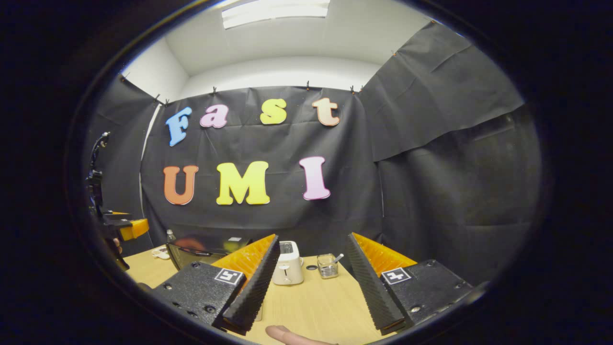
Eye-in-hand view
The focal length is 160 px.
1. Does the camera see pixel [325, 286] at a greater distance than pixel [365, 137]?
nope
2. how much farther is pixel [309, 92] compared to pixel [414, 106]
About 55.7 centimetres further away.
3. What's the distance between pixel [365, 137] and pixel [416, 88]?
Somewhere around 59.1 centimetres.
